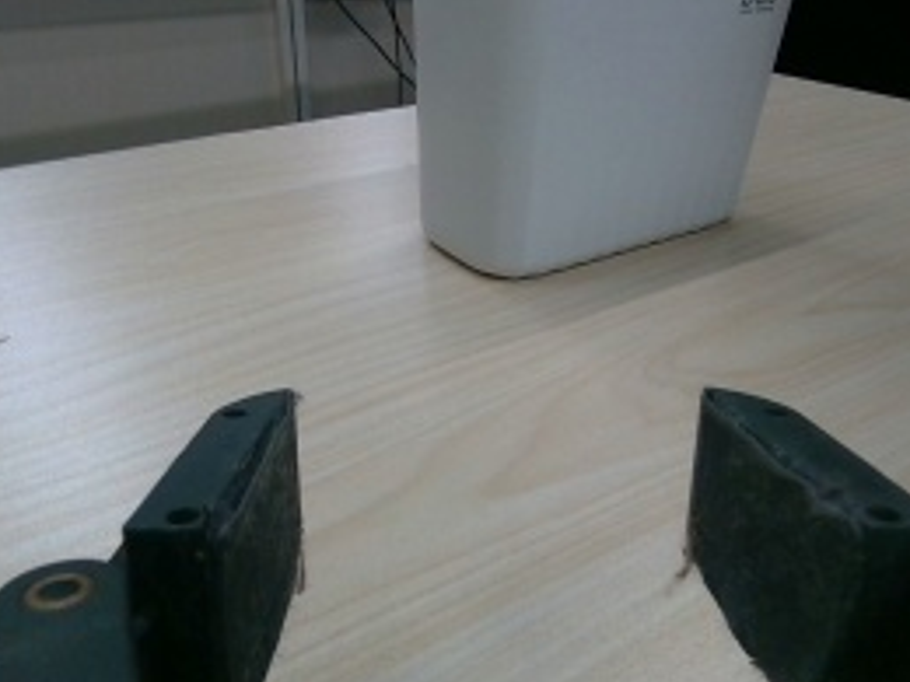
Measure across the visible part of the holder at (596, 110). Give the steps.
True size ≈ 14.3 cm
Edge pixels: (418, 124), (757, 124)
Apparent size = 757 - 418 = 339 px
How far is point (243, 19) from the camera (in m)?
1.529
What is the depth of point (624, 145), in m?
0.282
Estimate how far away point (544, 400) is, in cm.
22.9
